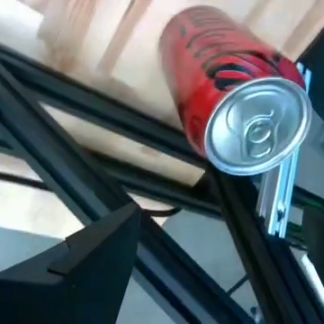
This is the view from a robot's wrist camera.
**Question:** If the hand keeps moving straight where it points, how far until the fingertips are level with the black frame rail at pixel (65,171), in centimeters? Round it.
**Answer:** 5 cm.

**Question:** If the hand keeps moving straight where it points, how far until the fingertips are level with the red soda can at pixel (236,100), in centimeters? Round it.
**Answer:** 4 cm.

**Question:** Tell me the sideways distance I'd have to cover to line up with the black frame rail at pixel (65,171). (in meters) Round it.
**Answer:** Left 0.08 m.

